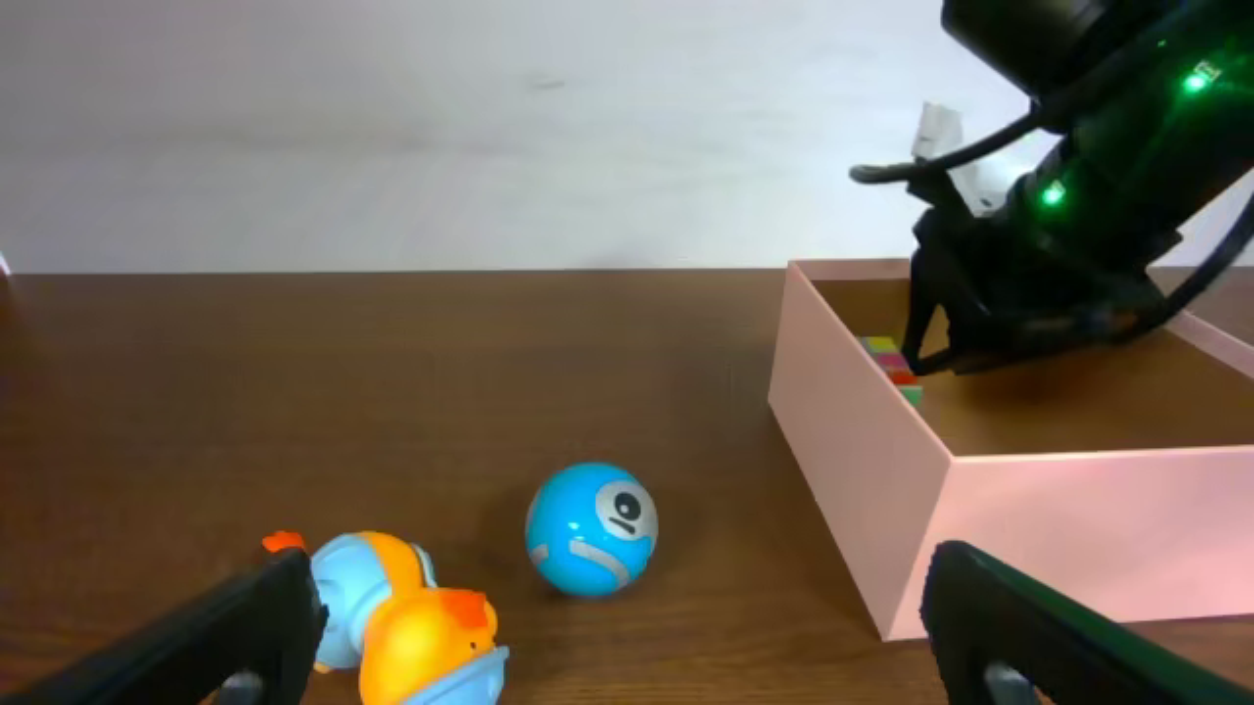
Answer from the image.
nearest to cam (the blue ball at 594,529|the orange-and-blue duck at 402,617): orange-and-blue duck
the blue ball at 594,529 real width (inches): 2.2
